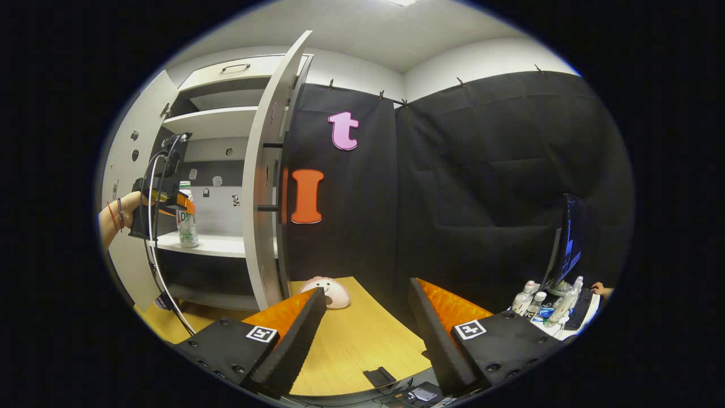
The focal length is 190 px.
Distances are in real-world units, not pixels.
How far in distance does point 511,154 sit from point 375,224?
3.154 ft

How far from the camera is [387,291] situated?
1232 mm

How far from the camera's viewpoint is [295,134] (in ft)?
3.121

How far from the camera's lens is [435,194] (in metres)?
1.047

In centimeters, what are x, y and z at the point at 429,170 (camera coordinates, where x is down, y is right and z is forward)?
(-27.2, 41.9, 108.2)

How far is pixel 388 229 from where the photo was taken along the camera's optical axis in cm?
123.3

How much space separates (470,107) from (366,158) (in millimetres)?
803

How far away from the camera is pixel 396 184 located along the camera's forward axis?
127.8 centimetres

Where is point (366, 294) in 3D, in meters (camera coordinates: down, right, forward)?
(0.510, 0.015, 0.852)

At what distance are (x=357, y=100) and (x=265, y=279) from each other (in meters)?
1.422

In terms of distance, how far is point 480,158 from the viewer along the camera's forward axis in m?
0.802

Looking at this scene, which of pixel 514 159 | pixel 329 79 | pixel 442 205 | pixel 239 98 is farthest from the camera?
pixel 329 79

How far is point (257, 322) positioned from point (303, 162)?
102.8 cm

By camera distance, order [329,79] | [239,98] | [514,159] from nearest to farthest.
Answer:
[239,98] < [514,159] < [329,79]

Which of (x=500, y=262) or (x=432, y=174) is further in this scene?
(x=432, y=174)

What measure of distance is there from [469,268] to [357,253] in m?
0.697

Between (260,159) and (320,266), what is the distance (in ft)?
3.115

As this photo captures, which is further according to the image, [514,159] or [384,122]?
[384,122]

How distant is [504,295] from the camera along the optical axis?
63.0 centimetres

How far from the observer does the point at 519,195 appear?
25.14 inches

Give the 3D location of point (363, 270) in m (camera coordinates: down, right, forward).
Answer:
(0.469, 0.004, 1.154)

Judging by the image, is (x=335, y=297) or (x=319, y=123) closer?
(x=335, y=297)

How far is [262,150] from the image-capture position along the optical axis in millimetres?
236
